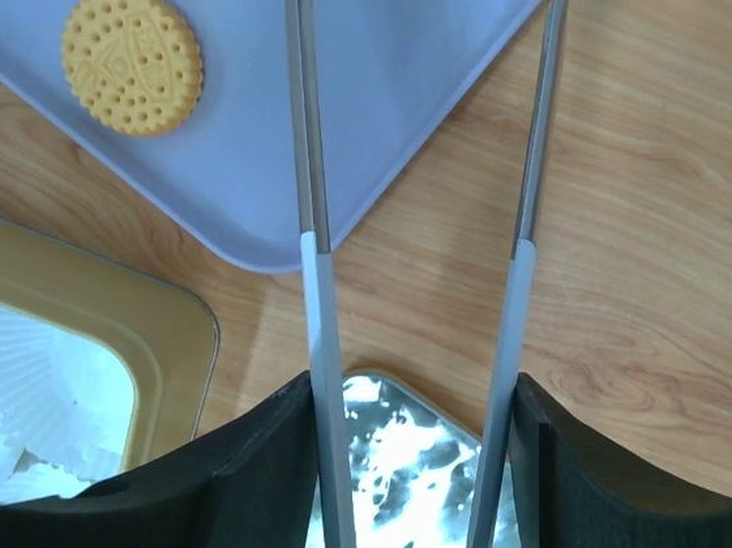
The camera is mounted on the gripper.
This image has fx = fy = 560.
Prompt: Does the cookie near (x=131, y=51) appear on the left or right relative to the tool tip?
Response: The answer is left.

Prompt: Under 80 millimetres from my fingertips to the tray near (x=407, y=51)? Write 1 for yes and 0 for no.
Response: 0

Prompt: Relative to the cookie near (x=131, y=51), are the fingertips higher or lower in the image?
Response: The fingertips are lower in the image.

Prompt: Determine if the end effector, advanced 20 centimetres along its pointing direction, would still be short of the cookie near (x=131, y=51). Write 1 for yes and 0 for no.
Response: 0

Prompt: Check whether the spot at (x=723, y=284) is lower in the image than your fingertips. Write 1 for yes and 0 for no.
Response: 0.

